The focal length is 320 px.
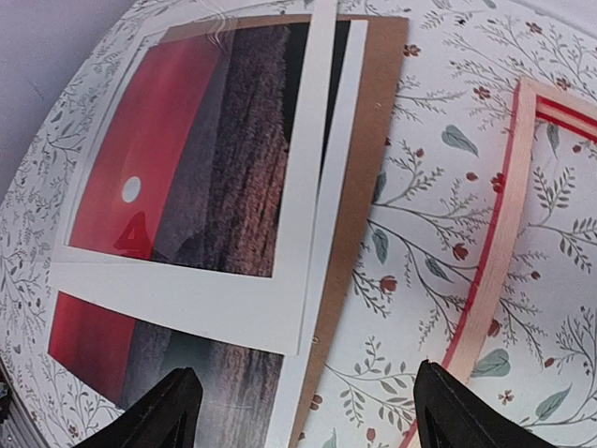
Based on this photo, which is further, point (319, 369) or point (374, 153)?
point (374, 153)

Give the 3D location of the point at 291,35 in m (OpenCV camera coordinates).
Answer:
(-0.007, -0.188, 0.280)

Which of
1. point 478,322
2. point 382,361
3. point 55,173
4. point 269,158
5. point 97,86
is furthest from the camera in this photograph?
point 97,86

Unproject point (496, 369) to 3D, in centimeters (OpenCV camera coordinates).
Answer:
(12.7, 9.4, 16.4)

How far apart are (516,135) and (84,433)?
46.5 cm

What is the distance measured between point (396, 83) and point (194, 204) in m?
0.19

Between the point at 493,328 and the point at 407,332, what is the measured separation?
5.9 centimetres

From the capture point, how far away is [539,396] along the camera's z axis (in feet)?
0.49

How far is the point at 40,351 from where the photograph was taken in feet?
0.88

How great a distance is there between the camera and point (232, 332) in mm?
214

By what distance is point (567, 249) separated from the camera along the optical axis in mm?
169

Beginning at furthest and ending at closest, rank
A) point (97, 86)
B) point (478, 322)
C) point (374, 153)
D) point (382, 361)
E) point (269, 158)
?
point (97, 86) > point (269, 158) > point (374, 153) > point (382, 361) > point (478, 322)

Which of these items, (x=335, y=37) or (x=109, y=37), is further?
(x=109, y=37)

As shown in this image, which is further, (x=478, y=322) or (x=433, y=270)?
(x=433, y=270)

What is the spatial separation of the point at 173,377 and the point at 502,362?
0.19 metres

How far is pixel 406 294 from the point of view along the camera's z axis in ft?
0.64

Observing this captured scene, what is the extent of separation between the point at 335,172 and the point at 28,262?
1.308ft

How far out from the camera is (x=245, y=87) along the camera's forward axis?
27.4cm

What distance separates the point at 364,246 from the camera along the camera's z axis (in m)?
0.21

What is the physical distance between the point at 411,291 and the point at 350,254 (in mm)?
48

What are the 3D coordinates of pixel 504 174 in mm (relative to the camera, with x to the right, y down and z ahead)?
(143, -34, 189)

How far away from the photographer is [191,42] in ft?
1.06

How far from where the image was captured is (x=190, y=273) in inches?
9.29
